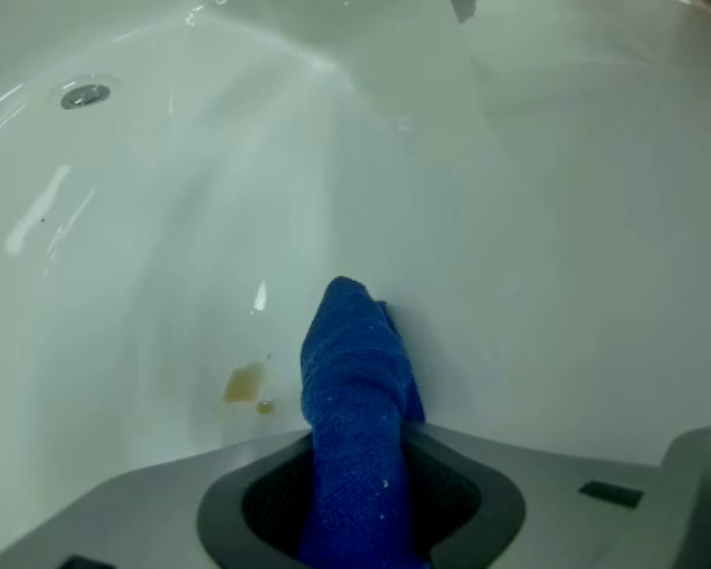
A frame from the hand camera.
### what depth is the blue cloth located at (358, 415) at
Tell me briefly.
In camera coordinates, the blue cloth located at (358, 415) has a depth of 71 mm.

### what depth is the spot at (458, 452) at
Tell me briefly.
In camera coordinates, the spot at (458, 452) has a depth of 60 mm.

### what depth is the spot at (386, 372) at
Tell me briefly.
In camera coordinates, the spot at (386, 372) has a depth of 87 mm.

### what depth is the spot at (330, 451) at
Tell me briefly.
In camera coordinates, the spot at (330, 451) has a depth of 65 mm.

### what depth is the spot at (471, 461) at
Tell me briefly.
In camera coordinates, the spot at (471, 461) has a depth of 54 mm.

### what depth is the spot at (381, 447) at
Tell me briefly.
In camera coordinates, the spot at (381, 447) has a depth of 66 mm.

